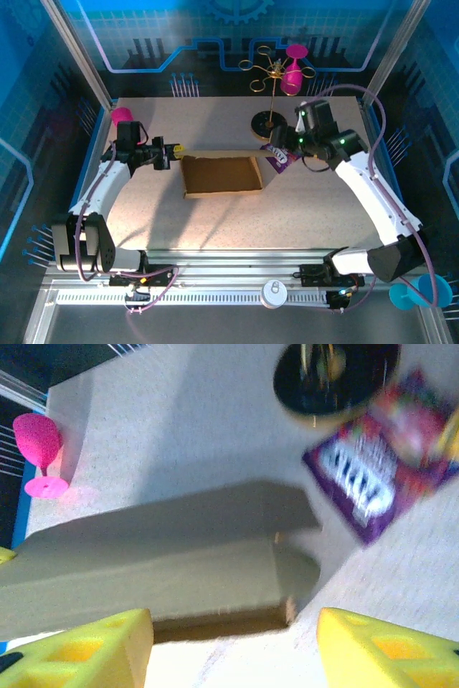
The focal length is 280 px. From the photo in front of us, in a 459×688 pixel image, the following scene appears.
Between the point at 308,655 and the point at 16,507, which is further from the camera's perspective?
the point at 16,507

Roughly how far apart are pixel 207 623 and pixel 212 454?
9.90 inches

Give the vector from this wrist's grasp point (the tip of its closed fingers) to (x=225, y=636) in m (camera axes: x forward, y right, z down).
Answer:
(0.255, -0.008, 0.111)

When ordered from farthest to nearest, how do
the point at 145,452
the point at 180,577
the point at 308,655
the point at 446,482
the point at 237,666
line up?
the point at 145,452 > the point at 237,666 > the point at 308,655 > the point at 446,482 > the point at 180,577

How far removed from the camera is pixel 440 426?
27.8 centimetres

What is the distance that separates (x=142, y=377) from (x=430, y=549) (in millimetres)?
559

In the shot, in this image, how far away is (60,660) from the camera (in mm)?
69

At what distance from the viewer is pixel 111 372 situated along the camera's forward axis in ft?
1.975

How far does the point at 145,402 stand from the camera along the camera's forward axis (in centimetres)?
53.6

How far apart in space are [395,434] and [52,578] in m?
0.353

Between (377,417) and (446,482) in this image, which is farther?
(377,417)

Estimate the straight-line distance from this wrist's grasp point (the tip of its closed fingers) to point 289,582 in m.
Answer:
0.097

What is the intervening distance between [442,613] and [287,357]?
1.193 feet

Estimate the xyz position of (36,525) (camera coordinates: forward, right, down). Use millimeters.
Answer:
(637, -444, 16)

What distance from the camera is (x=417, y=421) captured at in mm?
287

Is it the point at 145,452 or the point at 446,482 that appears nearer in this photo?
the point at 446,482

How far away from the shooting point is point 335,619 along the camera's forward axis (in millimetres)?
79

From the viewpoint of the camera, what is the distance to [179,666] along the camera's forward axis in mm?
405

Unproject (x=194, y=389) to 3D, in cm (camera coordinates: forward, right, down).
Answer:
(48.3, -6.2, -22.4)

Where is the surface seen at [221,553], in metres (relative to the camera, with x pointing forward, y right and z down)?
(0.196, -0.006, 0.024)

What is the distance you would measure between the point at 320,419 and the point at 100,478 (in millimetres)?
428

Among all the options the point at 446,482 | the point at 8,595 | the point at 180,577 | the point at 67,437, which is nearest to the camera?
the point at 180,577

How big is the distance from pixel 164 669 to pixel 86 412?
553 millimetres

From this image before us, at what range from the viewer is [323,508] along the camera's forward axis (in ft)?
1.149

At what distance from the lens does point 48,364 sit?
631 mm

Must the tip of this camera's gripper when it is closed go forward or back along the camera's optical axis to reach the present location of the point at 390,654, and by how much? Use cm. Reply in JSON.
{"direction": "back", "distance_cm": 2.0}

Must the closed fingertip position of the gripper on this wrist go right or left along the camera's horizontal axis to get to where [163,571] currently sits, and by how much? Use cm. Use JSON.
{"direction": "left", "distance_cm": 4.9}
